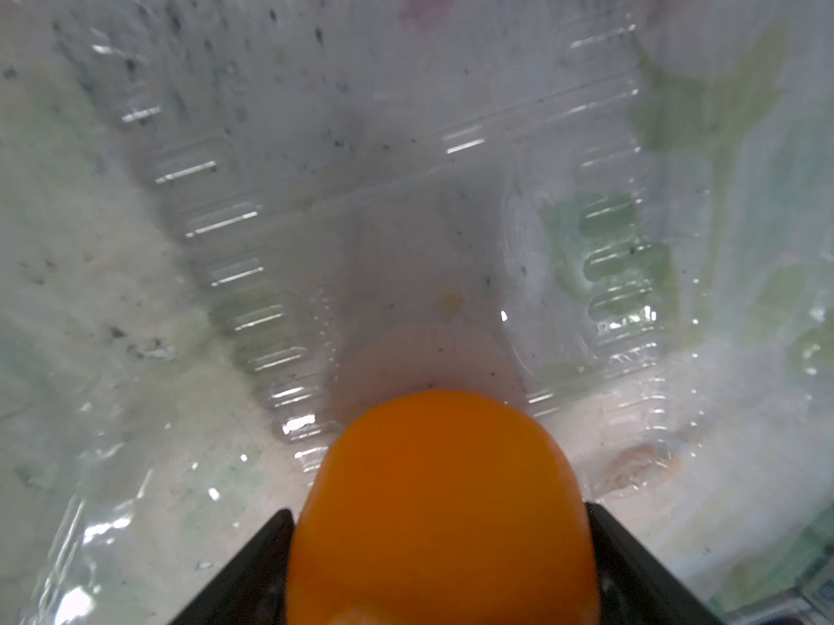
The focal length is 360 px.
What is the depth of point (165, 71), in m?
0.076
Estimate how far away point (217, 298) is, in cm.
9.4
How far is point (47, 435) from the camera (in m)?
0.105
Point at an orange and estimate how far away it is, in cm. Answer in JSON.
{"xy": [441, 530], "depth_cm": 7.0}
